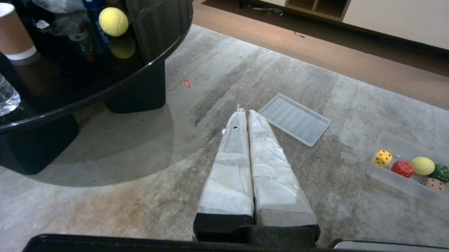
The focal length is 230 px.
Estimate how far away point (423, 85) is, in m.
1.160
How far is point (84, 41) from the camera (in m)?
0.566
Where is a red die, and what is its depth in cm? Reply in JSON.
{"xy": [402, 168], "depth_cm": 77.6}
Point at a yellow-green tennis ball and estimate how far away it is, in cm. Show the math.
Location: (113, 19)
Opposite edges: (104, 31), (123, 12)
Size in the image = √((123 − 104)² + (31 − 12)²) = 27 px
Physical size ≈ 6.5 cm
Distance from the camera = focal length × physical size / size in the image = 230 × 6.5 / 27 = 55.4 cm
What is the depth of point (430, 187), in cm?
73.9
